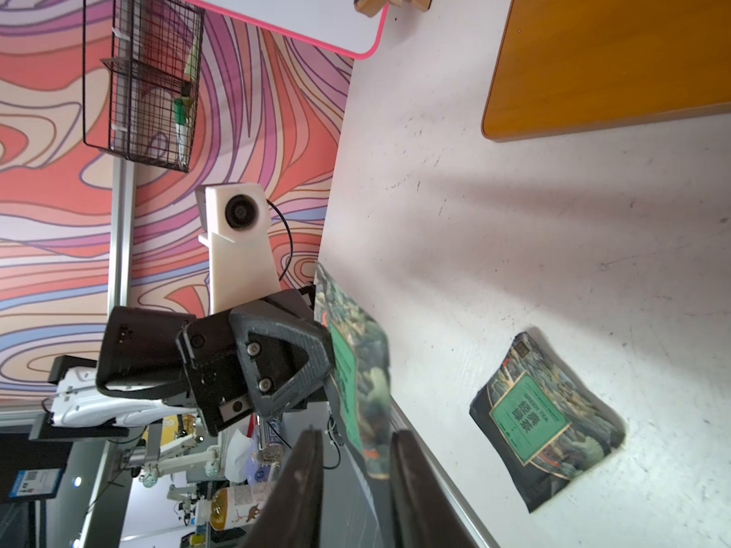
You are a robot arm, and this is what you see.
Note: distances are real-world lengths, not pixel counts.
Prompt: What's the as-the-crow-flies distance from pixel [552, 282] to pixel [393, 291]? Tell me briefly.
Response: Pixel [552, 282] and pixel [393, 291] are 8.0 inches apart.

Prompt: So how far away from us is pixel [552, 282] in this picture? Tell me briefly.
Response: The distance from the camera to pixel [552, 282] is 8.5 inches.

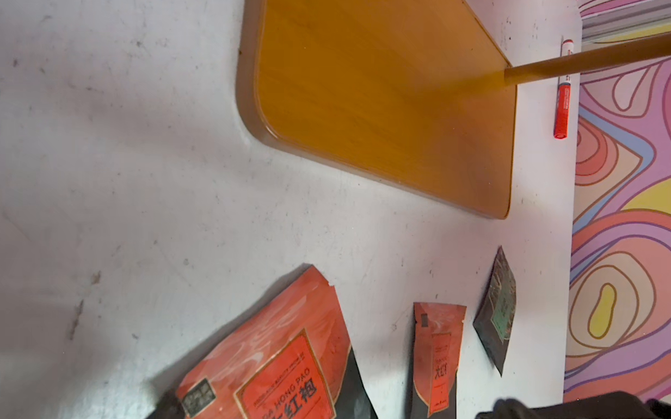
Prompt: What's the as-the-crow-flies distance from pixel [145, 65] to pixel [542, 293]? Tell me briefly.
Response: Pixel [145, 65] and pixel [542, 293] are 20.6 inches apart.

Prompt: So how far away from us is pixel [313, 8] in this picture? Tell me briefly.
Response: The distance from the camera to pixel [313, 8] is 6.0 inches.

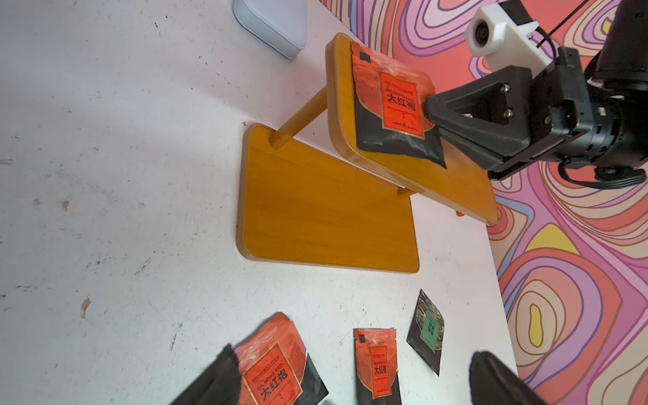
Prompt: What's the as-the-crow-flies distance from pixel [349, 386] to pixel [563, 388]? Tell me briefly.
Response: Pixel [349, 386] and pixel [563, 388] are 24.9 inches apart.

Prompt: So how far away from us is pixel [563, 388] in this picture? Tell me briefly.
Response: The distance from the camera to pixel [563, 388] is 22.5 inches.

